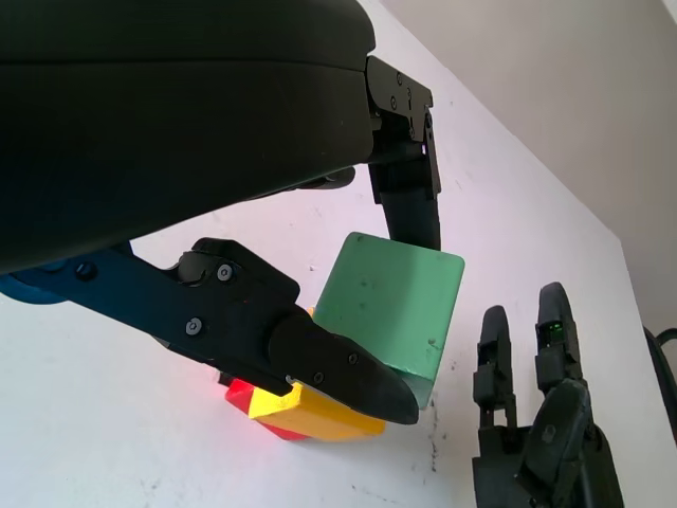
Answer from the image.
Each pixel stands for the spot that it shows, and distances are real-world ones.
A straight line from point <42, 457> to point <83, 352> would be 4.6 cm long.
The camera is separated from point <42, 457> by 17.9 cm.
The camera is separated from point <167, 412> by 21.3 cm.
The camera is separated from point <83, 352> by 20.2 cm.
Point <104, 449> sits 19.2 cm from the camera.
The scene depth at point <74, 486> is 18.1 cm.
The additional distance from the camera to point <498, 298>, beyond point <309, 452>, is 19.2 cm.
